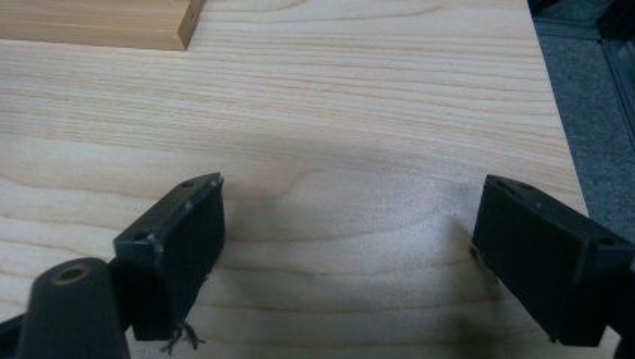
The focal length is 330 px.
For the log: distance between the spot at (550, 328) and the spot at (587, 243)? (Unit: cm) Around 2 cm
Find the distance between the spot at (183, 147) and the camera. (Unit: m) Around 0.12 m
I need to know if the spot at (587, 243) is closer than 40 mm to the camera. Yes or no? No
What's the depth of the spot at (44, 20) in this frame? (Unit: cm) Around 14 cm
